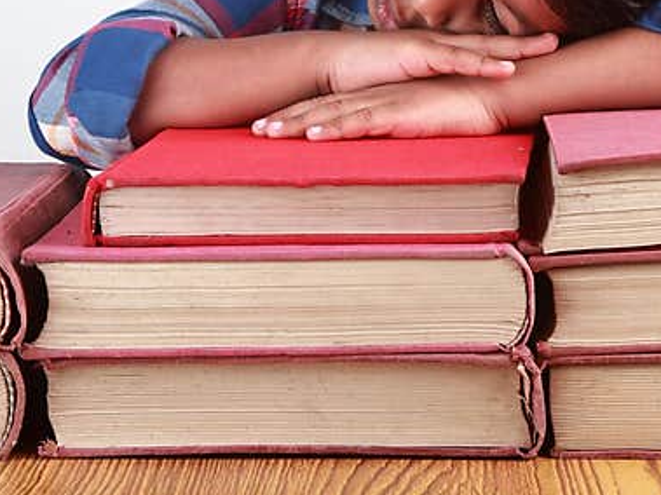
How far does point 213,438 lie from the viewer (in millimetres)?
1012

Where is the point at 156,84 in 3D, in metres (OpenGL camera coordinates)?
(-0.14, 0.13, -1.28)

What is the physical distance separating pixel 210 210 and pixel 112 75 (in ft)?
1.03

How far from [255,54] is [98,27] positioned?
0.16 m

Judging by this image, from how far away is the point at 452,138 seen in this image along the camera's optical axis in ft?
3.75

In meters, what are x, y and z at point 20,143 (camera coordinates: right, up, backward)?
(-0.59, 0.20, -3.04)

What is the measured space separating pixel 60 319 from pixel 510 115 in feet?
1.27

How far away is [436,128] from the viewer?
3.82 feet

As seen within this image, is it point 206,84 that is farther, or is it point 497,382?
point 206,84

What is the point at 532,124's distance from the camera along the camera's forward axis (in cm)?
121

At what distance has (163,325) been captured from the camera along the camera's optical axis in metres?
0.99

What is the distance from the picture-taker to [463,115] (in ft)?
3.86

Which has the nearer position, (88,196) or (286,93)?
(88,196)

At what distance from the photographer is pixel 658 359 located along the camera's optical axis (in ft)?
3.19

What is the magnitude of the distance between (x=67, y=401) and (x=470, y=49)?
0.43 meters

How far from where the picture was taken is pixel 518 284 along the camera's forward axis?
0.96 meters

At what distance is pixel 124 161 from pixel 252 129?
17 centimetres

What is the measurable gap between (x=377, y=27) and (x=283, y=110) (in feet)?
0.66

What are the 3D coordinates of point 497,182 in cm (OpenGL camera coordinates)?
(10, 4, -97)

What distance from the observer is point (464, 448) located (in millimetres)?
995
